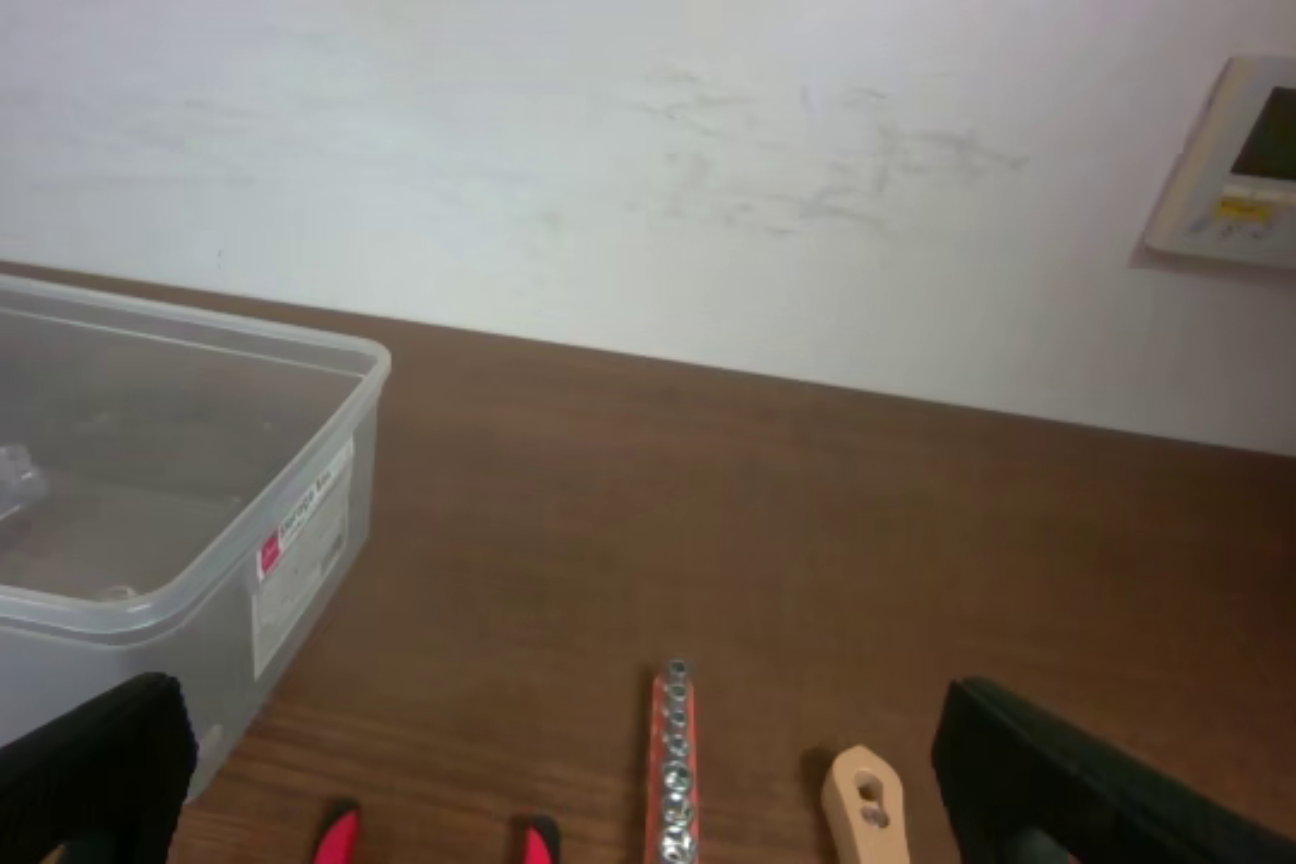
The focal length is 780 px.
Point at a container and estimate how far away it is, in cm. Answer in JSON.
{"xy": [176, 421], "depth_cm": 38.0}
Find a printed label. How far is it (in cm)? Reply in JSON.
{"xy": [298, 553], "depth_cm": 27.9}
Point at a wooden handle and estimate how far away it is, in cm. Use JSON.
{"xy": [865, 793], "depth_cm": 28.2}
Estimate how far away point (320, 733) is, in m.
0.289
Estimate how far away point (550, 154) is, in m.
0.565
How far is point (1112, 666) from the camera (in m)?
0.371
